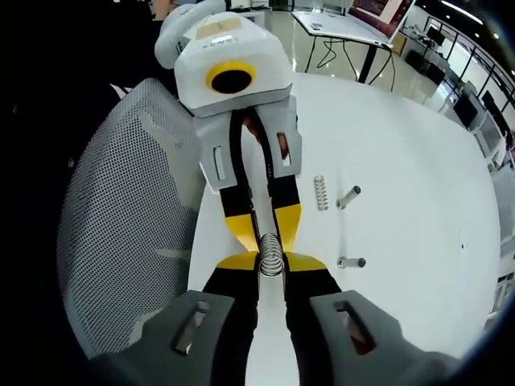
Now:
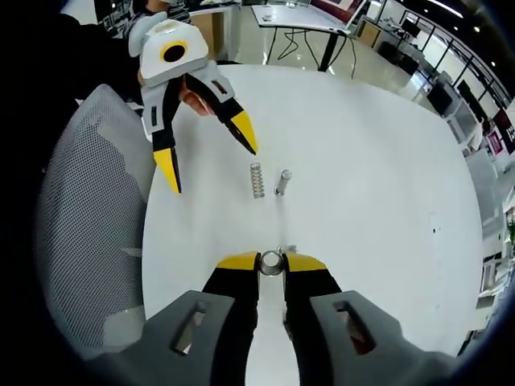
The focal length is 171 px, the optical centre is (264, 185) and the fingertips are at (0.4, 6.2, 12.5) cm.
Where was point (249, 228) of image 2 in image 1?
[313, 240]
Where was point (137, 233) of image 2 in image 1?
[185, 237]
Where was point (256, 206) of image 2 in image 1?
[319, 218]
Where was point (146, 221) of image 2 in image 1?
[199, 227]
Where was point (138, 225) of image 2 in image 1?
[186, 229]
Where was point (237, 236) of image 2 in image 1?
[301, 247]
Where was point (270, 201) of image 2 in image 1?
[333, 214]
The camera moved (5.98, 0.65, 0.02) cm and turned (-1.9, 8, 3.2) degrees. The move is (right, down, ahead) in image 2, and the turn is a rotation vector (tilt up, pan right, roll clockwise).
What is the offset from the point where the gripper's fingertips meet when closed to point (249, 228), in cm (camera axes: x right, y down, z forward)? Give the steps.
In image 1: (313, 240)
Lens distortion: too large to triangulate
Depth ~ 22.7 cm
Right of the camera ~ -2.0 cm
Down from the camera ~ 5.9 cm
Offset = (right, down, depth) - fingertips = (-2.0, 5.9, 22.7) - (0.4, 6.2, 12.5) = (-2.4, -0.3, 10.2) cm
Between the fingers? no
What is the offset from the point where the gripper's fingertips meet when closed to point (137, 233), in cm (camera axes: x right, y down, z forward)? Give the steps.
In image 1: (185, 237)
Lens distortion: too large to triangulate
Depth ~ 22.1 cm
Right of the camera ~ -21.6 cm
Down from the camera ~ 8.2 cm
Offset = (right, down, depth) - fingertips = (-21.6, 8.2, 22.1) - (0.4, 6.2, 12.5) = (-22.0, 2.0, 9.6) cm
Between the fingers? no
